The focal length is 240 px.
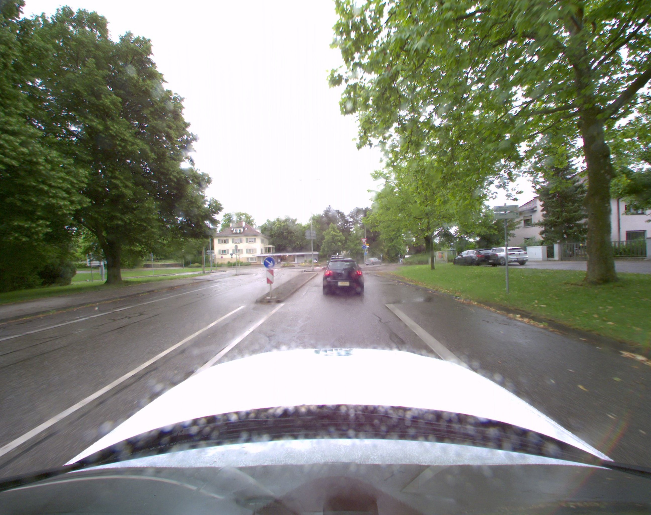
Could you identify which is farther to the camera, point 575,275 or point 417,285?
point 417,285

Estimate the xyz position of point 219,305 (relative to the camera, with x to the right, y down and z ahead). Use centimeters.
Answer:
(-380, 169, 836)

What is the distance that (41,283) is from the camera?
70.5 feet

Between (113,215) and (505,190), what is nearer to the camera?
(505,190)

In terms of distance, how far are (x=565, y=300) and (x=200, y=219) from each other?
70.4 feet

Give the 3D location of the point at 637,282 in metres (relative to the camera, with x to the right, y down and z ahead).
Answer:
(8.66, 0.74, 6.86)

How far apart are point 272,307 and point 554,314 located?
7563mm

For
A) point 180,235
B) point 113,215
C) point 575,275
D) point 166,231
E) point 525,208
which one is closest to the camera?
point 575,275

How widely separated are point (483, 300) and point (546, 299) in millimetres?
1522

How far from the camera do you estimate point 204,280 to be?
21473 mm

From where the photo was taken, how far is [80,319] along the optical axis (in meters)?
7.57

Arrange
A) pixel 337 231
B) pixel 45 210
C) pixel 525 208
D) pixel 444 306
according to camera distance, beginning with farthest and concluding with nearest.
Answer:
pixel 337 231, pixel 525 208, pixel 45 210, pixel 444 306

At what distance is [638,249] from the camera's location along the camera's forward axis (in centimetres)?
1760

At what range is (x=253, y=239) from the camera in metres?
73.3

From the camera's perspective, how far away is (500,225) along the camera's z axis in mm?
31867

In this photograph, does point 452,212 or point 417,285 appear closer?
point 417,285

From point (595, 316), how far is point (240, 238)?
7532 centimetres

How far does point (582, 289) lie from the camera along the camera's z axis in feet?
23.8

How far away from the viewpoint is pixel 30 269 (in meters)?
18.0

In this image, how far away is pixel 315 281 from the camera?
15643mm

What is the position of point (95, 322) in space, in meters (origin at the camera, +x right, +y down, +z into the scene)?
(-6.47, 1.81, 6.71)

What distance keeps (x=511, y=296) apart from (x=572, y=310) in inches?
70.4

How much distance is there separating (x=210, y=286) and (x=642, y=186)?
30.1 m
